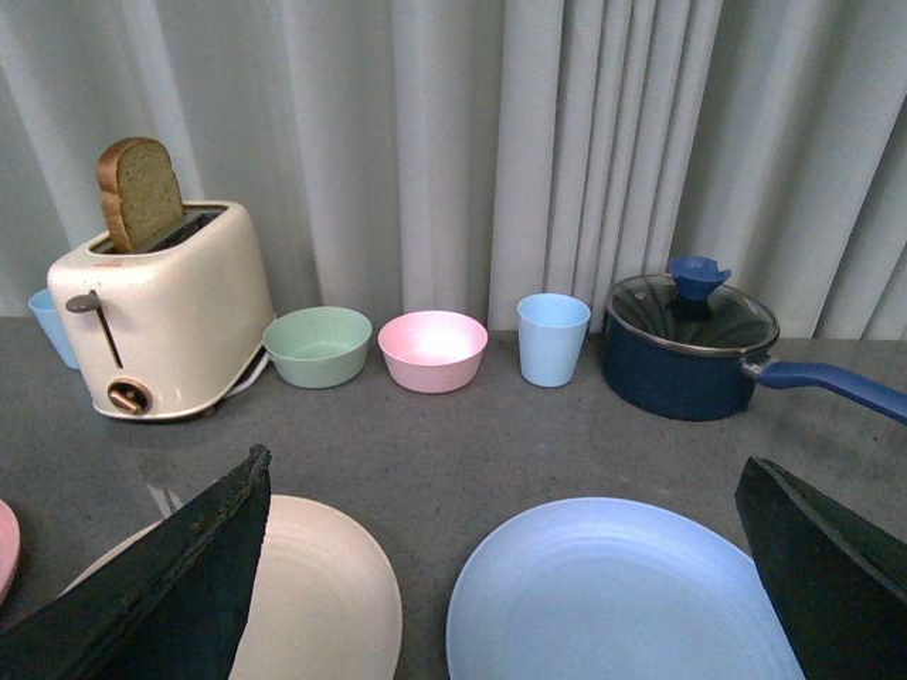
Q1. Ignoring left-right and up-down, how far ahead of the fingers along the gripper's axis is the light blue plate @ [600, 588]?
A1. 178 millimeters.

Q2. Camera-to-cream plate @ [326, 615] range?
A2. 364 millimeters.

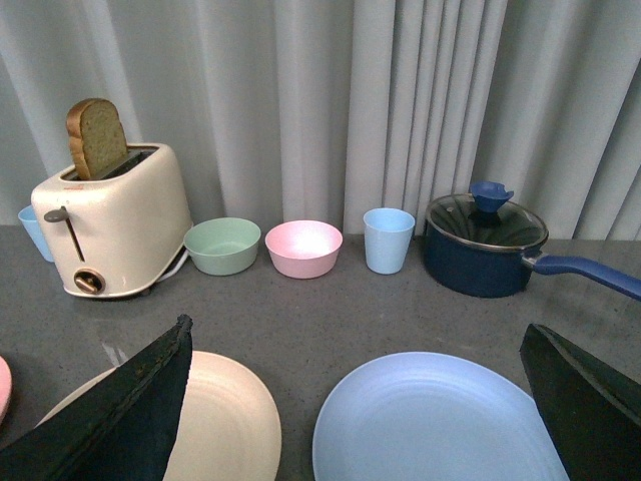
Q3. Ignoring left-right and up-down, how far ahead of the fingers along the gripper's axis is the blue plate @ [411, 416]?
A3. 178 millimeters.

Q4. Camera-to-cream plate @ [227, 441] range?
A4. 359 millimeters.

